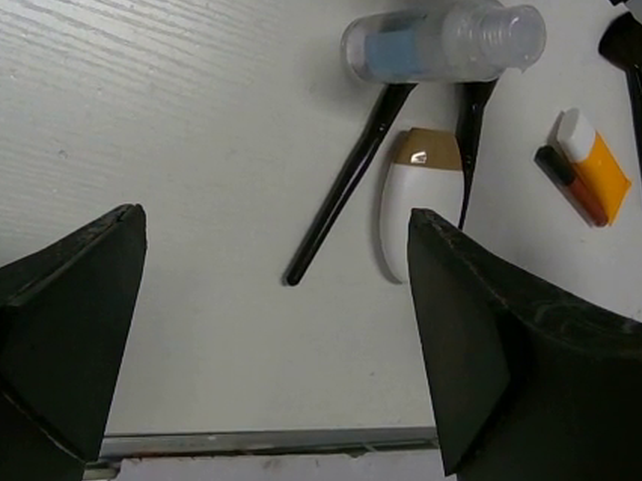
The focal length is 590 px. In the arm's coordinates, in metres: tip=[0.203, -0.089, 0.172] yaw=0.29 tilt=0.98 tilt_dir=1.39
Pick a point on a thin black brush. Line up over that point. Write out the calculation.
Thin black brush: at (351, 181)
Spot straight below the gripper: (96, 173)
Offset right in the image ≈ 0.147 m
Offset up in the image ≈ -0.011 m
Image right, in the arm's axes = (cos(yaw), sin(yaw)) = (cos(0.29), sin(0.29)) = (0.958, 0.286)
Image up, in the arm's axes = (-sin(yaw), cos(yaw)) = (-0.286, 0.958)
Move = offset right × image right + offset up × image up = 0.147 × (0.958, 0.286) + (-0.011) × (-0.286, 0.958) = (0.144, 0.032) m
New position = tip + move = (0.203, -0.089) + (0.144, 0.032) = (0.347, -0.057) m
Length of the move = √(0.144² + 0.032²) = 0.148 m
Already lined up (within 0.02 m)? 0.148 ≥ 0.02, so no
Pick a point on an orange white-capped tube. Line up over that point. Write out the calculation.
Orange white-capped tube: at (596, 168)
Spot straight below the gripper: (96, 173)
Offset right in the image ≈ 0.384 m
Offset up in the image ≈ -0.012 m
Image right, in the arm's axes = (cos(yaw), sin(yaw)) = (cos(0.29), sin(0.29)) = (0.958, 0.286)
Image up, in the arm's axes = (-sin(yaw), cos(yaw)) = (-0.286, 0.958)
Move = offset right × image right + offset up × image up = 0.384 × (0.958, 0.286) + (-0.012) × (-0.286, 0.958) = (0.371, 0.098) m
New position = tip + move = (0.203, -0.089) + (0.371, 0.098) = (0.574, 0.009) m
Length of the move = √(0.371² + 0.098²) = 0.384 m
Already lined up (within 0.02 m)? 0.384 ≥ 0.02, so no
